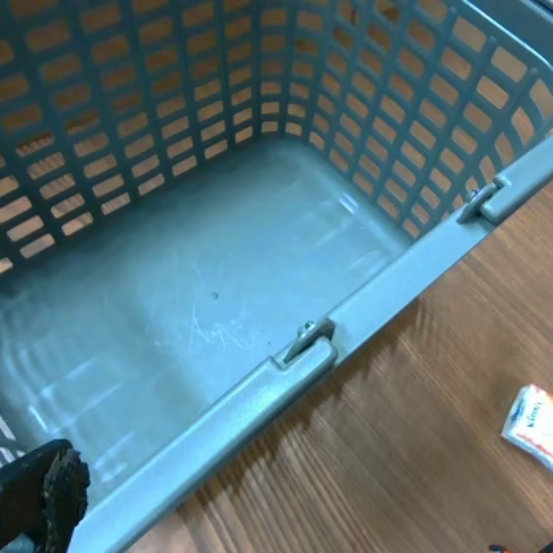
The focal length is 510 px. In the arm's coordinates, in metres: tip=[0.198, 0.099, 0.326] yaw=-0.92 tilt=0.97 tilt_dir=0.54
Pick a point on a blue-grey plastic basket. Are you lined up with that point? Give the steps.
Blue-grey plastic basket: at (161, 187)
Where the gripper would land if it went straight down: (266, 542)
Gap right in the image ≈ -0.121 m
Gap up in the image ≈ 0.292 m
Image right, in the arm's axes = (cos(yaw), sin(yaw)) = (cos(-0.92), sin(-0.92)) = (0.606, -0.796)
Image up, in the arm's axes = (-sin(yaw), cos(yaw)) = (0.796, 0.606)
Move = gap right × image right + gap up × image up = -0.121 × (0.606, -0.796) + 0.292 × (0.796, 0.606) = (0.159, 0.273) m
Target = tip + move = (0.198, 0.099) + (0.159, 0.273) = (0.357, 0.372) m
Length of the move = √(0.159² + 0.273²) = 0.316 m
Lined up (within 0.02 m)? 0.316 ≥ 0.02, so no
